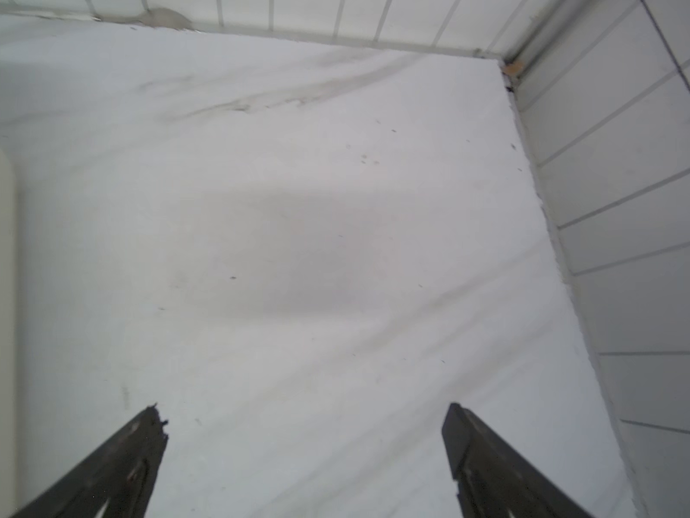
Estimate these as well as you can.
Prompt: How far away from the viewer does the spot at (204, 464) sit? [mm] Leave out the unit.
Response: 182

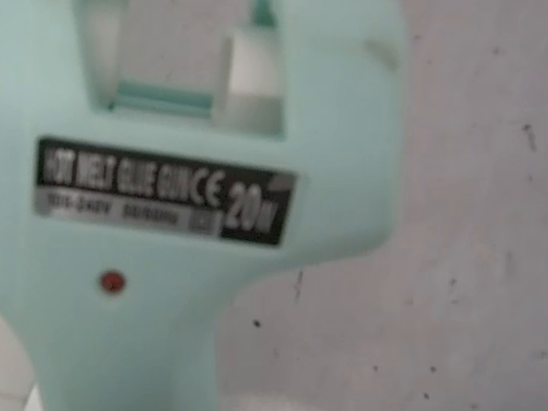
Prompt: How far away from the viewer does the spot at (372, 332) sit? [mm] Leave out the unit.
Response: 114

